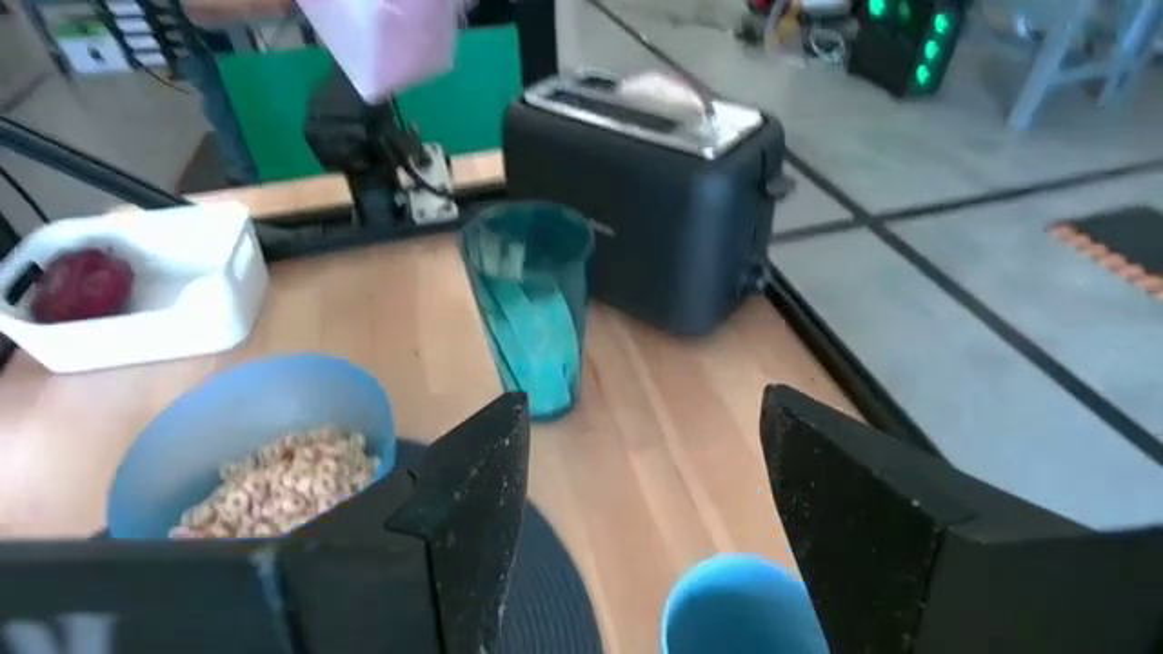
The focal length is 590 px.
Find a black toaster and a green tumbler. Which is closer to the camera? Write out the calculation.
Black toaster: at (640, 173), depth: about 45.3 cm
Green tumbler: at (533, 298), depth: about 37.7 cm
Depths: 37.7 < 45.3
Answer: green tumbler
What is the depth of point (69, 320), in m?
0.535
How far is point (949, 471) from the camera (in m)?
0.072
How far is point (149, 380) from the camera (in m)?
0.525
